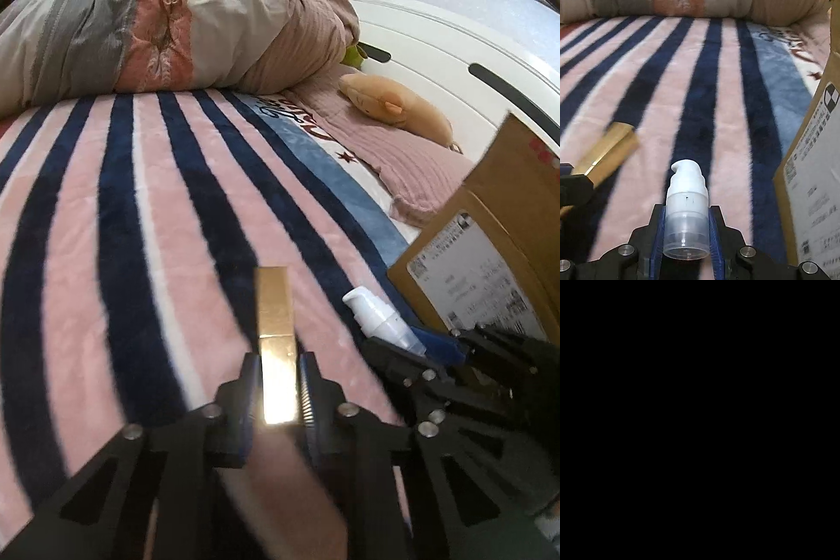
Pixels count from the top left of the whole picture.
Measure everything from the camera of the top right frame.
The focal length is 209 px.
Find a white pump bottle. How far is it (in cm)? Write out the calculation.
Position in the image: (685, 199)
Opposite edges: (664, 209), (709, 209)
Apparent size = 709 - 664 = 45 px
Real size ≈ 2.4 cm
Depth = focal length · real size / apparent size = 209 · 2.4 / 45 = 11.1 cm
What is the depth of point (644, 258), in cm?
7.4
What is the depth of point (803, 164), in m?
0.10
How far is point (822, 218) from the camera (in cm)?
7.7
